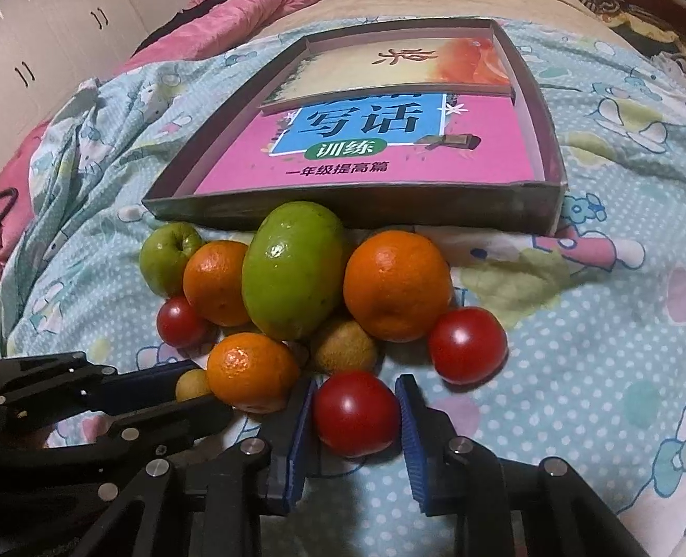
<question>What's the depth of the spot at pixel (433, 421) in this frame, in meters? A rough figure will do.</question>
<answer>0.09 m</answer>
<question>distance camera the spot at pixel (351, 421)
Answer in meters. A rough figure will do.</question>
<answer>0.09 m</answer>
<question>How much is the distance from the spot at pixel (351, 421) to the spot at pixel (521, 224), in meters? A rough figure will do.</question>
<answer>0.09 m</answer>
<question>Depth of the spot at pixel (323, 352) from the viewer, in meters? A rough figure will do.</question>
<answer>0.12 m</answer>
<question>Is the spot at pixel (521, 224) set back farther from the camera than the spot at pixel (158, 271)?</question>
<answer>no</answer>
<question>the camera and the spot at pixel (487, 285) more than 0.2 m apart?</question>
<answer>no</answer>
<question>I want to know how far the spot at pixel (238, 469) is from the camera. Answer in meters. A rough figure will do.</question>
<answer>0.07 m</answer>
